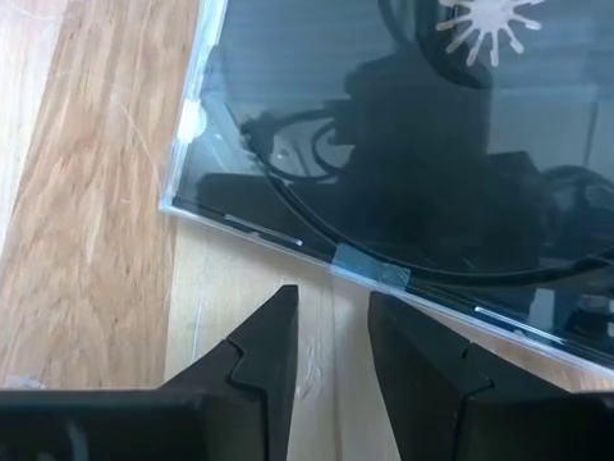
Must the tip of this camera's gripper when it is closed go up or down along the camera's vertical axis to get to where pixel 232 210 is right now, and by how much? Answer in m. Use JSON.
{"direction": "up", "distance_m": 0.024}

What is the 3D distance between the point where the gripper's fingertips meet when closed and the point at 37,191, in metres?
0.086

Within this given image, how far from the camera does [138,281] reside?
0.334 ft

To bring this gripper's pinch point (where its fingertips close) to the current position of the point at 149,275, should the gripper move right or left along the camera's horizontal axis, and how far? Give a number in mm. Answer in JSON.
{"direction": "left", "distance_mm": 47}

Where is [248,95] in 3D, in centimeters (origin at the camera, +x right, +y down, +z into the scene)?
(-1.5, -3.4, 10.5)

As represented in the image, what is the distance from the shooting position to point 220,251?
10.5cm

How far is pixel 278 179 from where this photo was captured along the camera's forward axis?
0.105m

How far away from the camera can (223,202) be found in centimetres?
10.7

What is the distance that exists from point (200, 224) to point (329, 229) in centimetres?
3.3

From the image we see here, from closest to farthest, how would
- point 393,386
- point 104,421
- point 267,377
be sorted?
point 104,421 < point 267,377 < point 393,386

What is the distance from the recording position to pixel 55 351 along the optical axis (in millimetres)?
96

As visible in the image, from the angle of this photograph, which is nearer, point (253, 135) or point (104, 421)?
point (104, 421)

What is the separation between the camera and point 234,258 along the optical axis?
10.5cm

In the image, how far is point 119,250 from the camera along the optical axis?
10.4 cm

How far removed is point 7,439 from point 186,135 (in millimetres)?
86

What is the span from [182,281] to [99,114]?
0.059 metres

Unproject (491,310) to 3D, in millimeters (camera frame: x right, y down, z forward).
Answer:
(45, 19, 102)

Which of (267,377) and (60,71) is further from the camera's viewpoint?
(60,71)

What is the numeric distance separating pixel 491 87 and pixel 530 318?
0.055 m

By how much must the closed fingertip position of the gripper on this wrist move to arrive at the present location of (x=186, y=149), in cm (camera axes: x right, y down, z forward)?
(-3.9, -4.1, 0.0)

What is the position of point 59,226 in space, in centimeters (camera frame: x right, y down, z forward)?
(-6.5, -0.1, 10.7)

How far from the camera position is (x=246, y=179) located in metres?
0.106

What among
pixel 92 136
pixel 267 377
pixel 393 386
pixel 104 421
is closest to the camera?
pixel 104 421

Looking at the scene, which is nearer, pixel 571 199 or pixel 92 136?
pixel 571 199

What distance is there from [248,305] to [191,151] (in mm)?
43

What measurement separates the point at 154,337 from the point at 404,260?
63 millimetres

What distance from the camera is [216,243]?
106 millimetres
